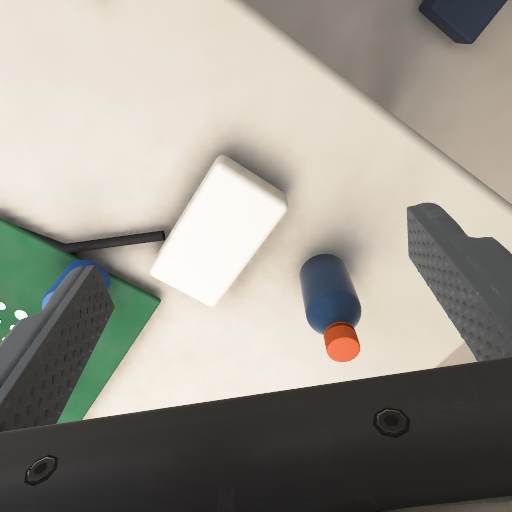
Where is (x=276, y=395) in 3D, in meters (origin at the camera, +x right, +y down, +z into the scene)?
(0.003, 0.021, 0.065)

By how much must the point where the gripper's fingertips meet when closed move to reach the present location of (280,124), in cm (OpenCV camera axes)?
(2.7, -13.8, 28.6)

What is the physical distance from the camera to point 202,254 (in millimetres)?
467

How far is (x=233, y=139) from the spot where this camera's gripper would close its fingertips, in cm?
32.0

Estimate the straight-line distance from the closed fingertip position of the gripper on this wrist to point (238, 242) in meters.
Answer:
0.31

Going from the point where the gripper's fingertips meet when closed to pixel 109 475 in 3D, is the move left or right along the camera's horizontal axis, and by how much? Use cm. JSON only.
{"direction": "left", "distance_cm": 1.9}

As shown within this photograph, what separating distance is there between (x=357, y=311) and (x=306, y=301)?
55mm

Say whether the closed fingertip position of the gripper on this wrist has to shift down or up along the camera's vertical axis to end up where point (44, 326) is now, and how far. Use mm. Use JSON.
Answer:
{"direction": "down", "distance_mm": 19}

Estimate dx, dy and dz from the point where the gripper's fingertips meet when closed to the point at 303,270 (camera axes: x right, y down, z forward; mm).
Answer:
(59, 16, 352)

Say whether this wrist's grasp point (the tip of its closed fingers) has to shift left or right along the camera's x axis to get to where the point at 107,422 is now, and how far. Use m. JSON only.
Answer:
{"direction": "left", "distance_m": 0.022}

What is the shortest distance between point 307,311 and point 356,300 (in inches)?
2.07

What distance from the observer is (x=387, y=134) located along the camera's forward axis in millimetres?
444

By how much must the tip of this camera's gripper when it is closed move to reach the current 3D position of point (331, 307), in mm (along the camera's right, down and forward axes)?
(79, 51, 277)

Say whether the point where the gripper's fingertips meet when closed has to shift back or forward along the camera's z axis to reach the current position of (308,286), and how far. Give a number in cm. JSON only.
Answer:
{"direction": "forward", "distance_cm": 31.7}

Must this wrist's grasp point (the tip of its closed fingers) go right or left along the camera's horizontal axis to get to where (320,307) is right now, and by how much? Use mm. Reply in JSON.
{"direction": "right", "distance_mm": 68}

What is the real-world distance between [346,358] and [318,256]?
0.14 meters

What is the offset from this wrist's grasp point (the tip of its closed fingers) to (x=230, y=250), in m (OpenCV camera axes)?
(-0.026, -0.008, 0.312)

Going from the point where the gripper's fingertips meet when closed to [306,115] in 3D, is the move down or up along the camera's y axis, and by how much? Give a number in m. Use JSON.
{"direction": "up", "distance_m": 0.146}

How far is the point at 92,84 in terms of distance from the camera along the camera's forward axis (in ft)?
1.38

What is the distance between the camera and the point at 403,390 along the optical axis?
0.06 metres
